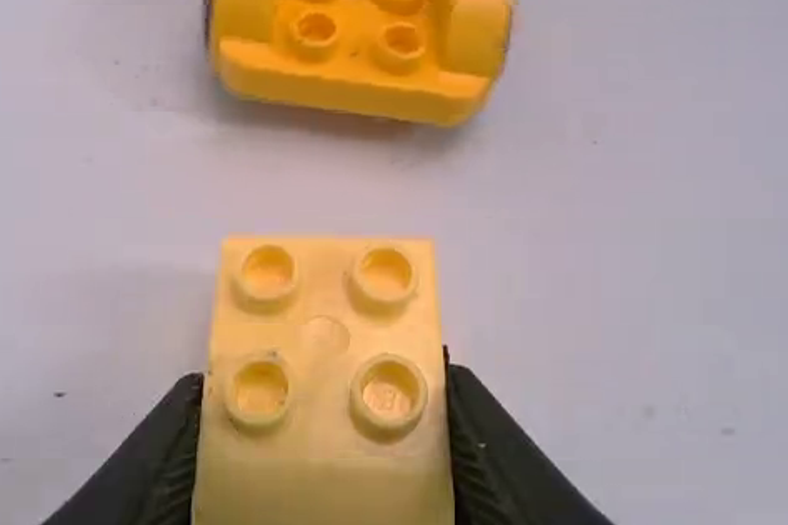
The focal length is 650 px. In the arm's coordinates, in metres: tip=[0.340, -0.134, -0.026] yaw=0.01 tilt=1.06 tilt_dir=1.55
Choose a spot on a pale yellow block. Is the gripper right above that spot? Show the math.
Pale yellow block: pixel (327, 342)
Going straight down, the gripper lands at: (325, 407)
Offset right in the picture: about 0.000 m
Offset up in the picture: about 0.007 m
Picture right, in the arm's axes = (cos(yaw), sin(yaw)) = (cos(0.01), sin(0.01)) = (1.000, 0.010)
Picture up, in the arm's axes = (-sin(yaw), cos(yaw)) = (-0.010, 1.000)
Move = offset right * picture right + offset up * picture up = 0.000 * (1.000, 0.010) + 0.007 * (-0.010, 1.000) = (0.000, 0.007) m
Target = tip + move = (0.340, -0.134) + (0.000, 0.007) = (0.340, -0.127) m
Length of the move = sqrt(0.000^2 + 0.007^2) = 0.007 m
Lined up (within 0.02 m)? 0.007 < 0.02, so yes
